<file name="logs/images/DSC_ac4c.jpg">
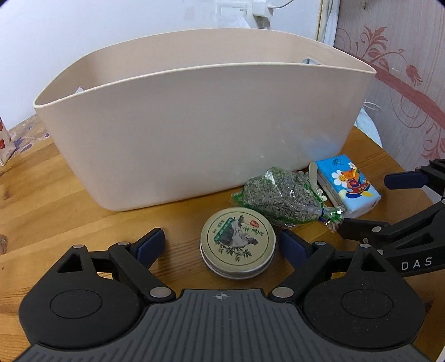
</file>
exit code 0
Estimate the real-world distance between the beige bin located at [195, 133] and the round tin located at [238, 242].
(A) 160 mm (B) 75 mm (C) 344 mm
B
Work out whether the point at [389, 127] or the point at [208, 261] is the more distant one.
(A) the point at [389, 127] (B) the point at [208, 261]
A
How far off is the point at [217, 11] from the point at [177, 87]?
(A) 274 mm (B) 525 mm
B
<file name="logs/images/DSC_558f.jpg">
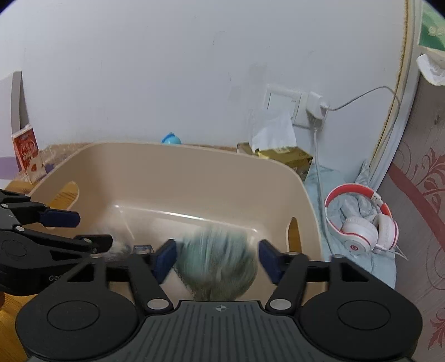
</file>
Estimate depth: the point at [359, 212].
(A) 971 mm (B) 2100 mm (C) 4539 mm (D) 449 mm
D
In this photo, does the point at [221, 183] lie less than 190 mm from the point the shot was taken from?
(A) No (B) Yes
A
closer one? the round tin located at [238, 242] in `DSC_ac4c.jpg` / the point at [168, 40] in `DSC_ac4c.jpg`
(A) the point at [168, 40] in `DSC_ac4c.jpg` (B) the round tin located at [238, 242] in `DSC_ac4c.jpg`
B
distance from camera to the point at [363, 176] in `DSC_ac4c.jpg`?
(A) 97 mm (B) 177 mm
B
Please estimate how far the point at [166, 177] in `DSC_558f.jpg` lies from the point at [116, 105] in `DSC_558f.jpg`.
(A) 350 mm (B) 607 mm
A
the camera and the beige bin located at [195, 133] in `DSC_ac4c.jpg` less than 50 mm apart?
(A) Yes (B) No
B
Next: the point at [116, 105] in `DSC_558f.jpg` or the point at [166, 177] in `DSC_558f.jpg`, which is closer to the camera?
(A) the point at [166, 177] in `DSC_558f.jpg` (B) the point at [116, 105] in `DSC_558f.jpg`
A
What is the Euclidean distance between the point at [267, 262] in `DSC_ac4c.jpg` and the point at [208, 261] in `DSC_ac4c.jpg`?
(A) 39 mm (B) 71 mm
A
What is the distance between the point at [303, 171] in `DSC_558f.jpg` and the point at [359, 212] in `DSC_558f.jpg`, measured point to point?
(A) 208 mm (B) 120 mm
A
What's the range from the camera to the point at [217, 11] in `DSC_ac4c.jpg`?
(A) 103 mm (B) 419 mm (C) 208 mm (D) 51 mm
B
